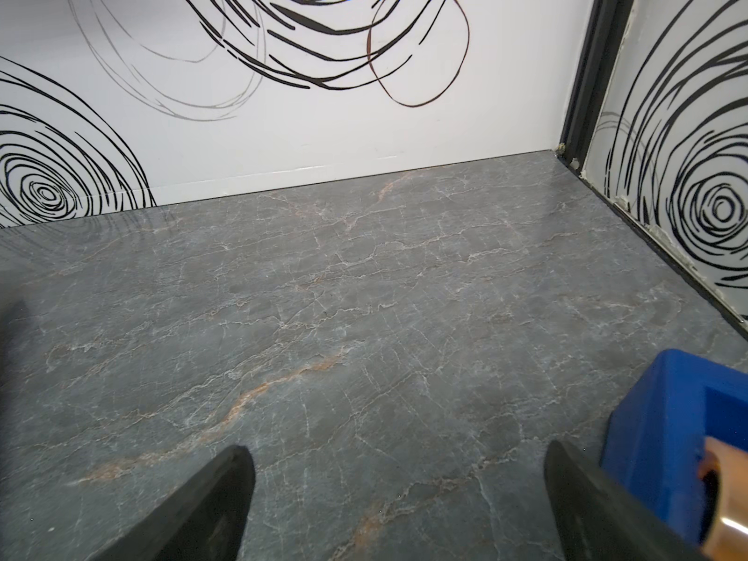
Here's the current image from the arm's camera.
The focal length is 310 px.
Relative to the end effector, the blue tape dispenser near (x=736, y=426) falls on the right.
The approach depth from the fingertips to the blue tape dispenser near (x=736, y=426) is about 1.0 inches.
